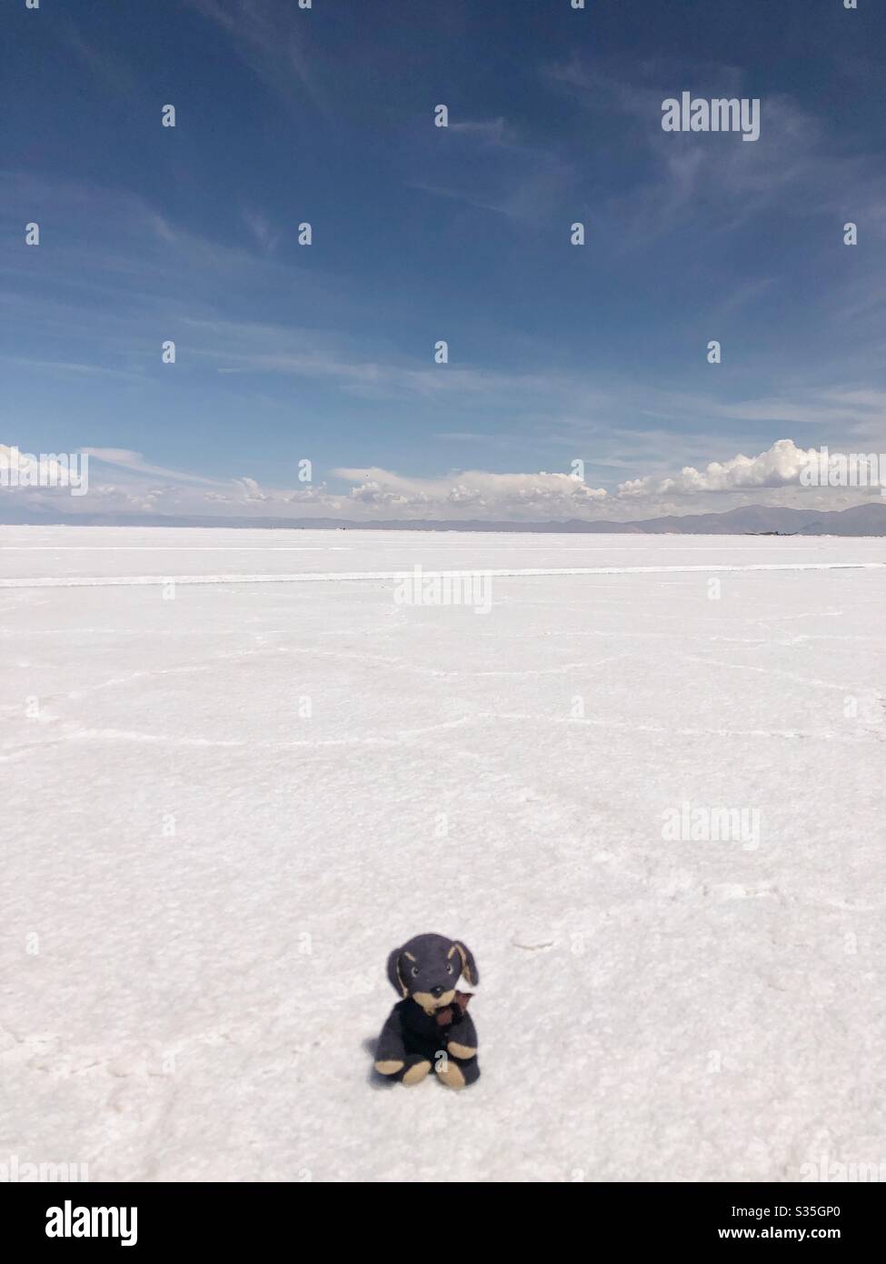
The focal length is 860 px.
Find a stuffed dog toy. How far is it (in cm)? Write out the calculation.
Location: (430, 1014)
Endpoints: (419, 1082), (433, 936)
Apparent size = sqrt((433 - 419)**2 + (1082 - 936)**2) = 147 px
Real size ~ 15.0 cm
Distance from the camera = focal length * real size / apparent size = 860 * 15.0 / 147 = 87.8 cm
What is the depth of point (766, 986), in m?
0.957
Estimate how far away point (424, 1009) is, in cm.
87.4
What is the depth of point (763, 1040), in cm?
90.0
